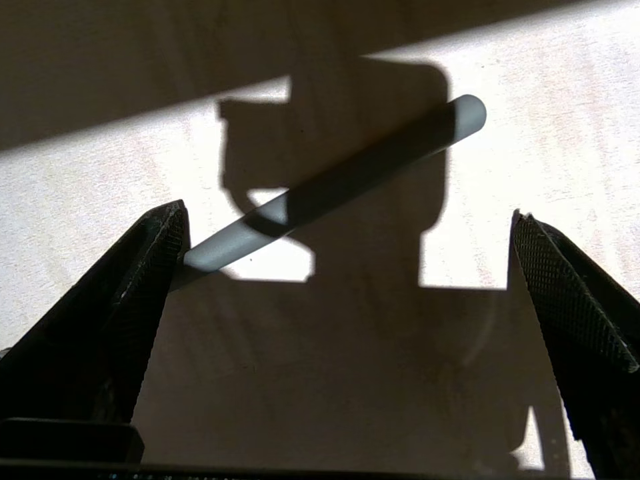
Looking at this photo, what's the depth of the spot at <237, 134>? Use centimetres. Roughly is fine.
12 cm
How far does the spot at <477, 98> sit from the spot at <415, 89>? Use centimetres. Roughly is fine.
2 cm
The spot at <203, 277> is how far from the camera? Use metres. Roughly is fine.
0.13 m
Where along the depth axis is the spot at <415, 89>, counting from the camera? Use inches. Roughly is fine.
5 in
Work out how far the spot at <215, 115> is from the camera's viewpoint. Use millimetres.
122 mm
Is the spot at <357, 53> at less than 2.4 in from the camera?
no
